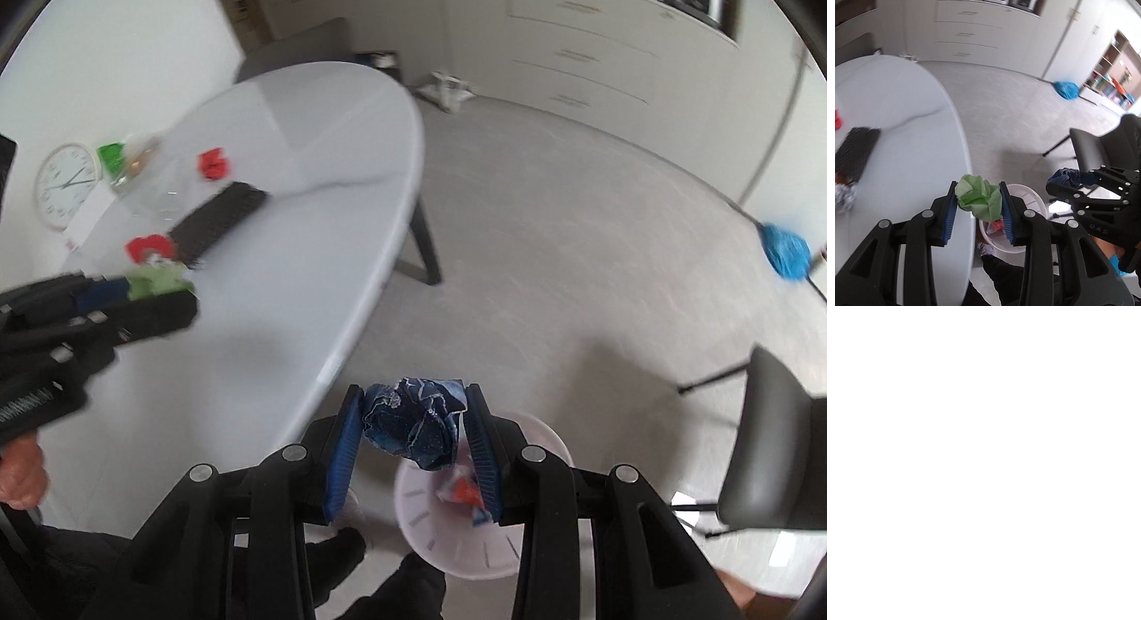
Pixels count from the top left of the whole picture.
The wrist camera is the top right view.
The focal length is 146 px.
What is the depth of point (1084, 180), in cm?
15.4
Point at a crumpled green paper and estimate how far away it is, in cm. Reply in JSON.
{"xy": [979, 198], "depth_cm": 10.7}
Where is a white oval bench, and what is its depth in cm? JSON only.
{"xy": [890, 111], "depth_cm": 29.5}
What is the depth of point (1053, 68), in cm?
163.0
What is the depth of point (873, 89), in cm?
32.4
